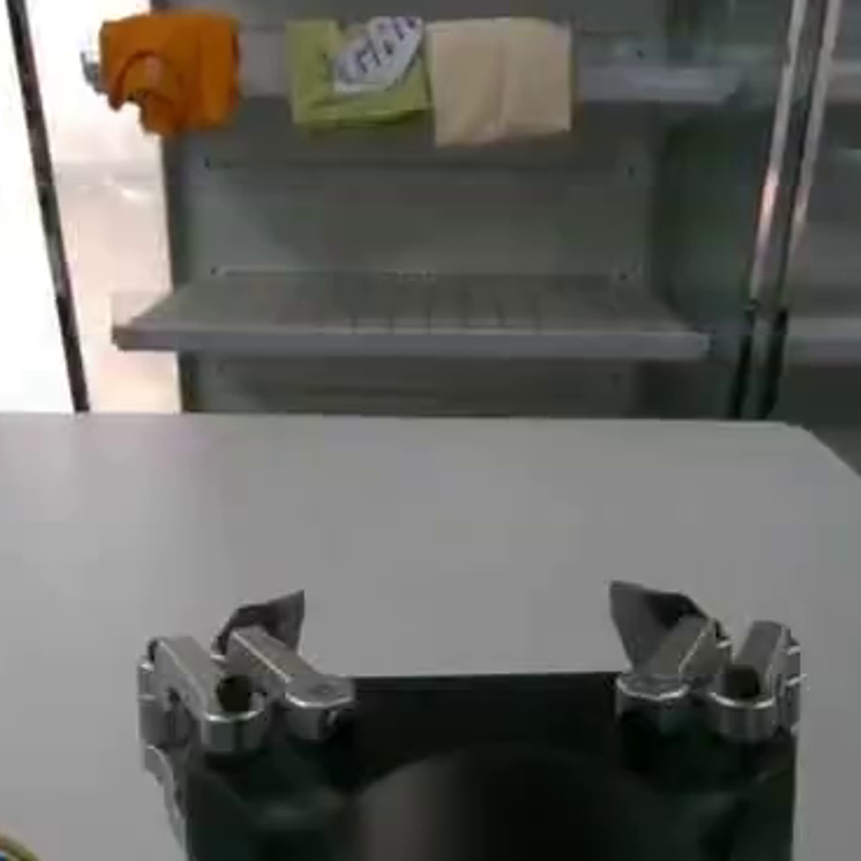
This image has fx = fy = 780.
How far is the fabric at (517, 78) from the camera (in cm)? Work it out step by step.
True span ≈ 19.0 cm
Edges: (432, 85), (572, 74)
Apparent span = sqrt((572 - 432)^2 + (85 - 74)^2) = 140 px
Depth = focal length * true span / apparent span = 780 * 19.0 / 140 = 105.9 cm
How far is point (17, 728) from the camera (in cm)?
31.1
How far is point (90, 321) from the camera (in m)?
1.798
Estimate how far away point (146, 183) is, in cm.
166.7
